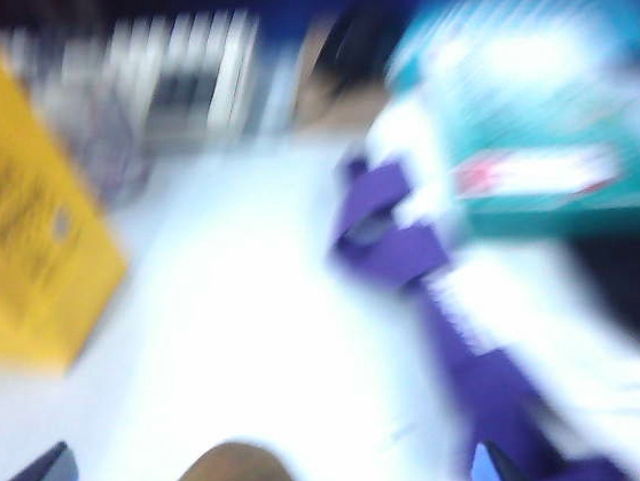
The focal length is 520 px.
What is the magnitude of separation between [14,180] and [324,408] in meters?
0.202

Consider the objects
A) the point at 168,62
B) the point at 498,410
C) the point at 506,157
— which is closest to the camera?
the point at 498,410

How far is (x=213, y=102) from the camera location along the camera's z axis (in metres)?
0.474

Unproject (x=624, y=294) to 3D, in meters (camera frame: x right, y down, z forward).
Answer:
(0.155, 0.027, 0.265)

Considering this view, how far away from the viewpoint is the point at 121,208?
442 millimetres

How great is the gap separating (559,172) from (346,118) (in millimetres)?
243

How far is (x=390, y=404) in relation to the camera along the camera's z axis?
288mm

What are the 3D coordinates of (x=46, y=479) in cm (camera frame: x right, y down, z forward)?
(-4.3, 3.7, 8.1)

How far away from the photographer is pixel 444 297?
0.269 m

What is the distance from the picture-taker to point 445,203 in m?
0.305

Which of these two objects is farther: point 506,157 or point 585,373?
point 506,157

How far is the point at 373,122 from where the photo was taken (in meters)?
0.464

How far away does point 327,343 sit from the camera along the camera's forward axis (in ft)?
1.055

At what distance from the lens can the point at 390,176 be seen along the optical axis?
0.325m

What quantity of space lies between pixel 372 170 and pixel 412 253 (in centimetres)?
7.3

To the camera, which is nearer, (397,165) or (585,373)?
(585,373)

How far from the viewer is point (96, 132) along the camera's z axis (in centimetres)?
40.7

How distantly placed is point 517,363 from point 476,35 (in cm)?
22.6

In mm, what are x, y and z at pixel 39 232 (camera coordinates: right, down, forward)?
(-154, -4, 289)

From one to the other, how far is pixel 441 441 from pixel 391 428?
26 mm

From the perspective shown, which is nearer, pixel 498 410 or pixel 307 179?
pixel 498 410

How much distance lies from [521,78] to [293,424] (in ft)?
0.796

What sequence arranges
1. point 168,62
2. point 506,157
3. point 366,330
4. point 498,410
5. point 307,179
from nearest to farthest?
1. point 498,410
2. point 506,157
3. point 366,330
4. point 307,179
5. point 168,62
